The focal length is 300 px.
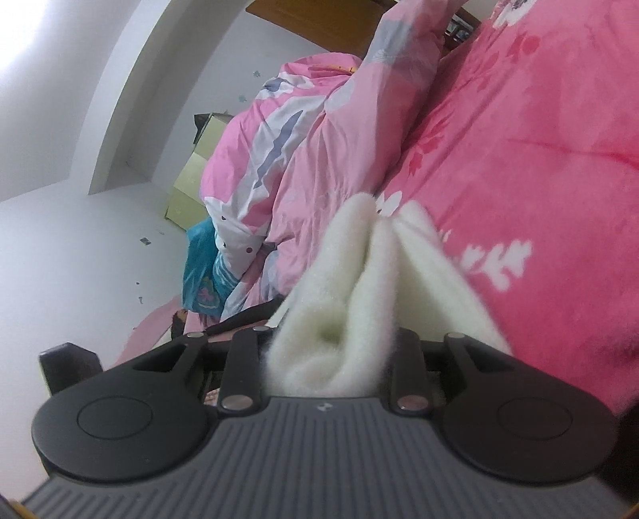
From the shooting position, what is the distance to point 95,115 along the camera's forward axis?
186.7cm

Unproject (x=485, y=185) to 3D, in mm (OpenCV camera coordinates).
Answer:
(114, -44, 189)

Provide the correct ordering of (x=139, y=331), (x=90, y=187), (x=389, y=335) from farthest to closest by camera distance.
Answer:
(x=90, y=187) → (x=139, y=331) → (x=389, y=335)

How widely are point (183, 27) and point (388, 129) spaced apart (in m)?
2.797

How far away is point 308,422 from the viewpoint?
5.0cm

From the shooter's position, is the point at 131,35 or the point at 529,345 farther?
the point at 131,35

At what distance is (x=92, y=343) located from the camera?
4.048 ft

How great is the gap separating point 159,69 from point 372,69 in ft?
9.277

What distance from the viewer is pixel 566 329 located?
2.97 inches

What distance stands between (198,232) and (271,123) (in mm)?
509

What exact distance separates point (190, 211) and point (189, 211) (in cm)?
1.5

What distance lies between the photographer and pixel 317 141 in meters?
0.656

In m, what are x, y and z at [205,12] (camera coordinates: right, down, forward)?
(-1.224, -2.360, 2.106)

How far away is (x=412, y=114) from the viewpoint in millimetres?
552

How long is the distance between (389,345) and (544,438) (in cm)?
5.4

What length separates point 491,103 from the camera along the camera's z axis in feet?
0.871

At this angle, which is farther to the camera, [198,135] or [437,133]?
[198,135]

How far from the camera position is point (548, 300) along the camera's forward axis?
9.0 cm

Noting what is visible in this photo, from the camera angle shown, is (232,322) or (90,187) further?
(90,187)

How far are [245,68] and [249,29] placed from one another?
419 millimetres

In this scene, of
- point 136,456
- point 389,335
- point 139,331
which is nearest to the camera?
point 136,456

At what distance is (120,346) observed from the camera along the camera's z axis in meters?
1.353

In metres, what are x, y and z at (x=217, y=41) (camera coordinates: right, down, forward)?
(-1.077, -2.032, 2.271)
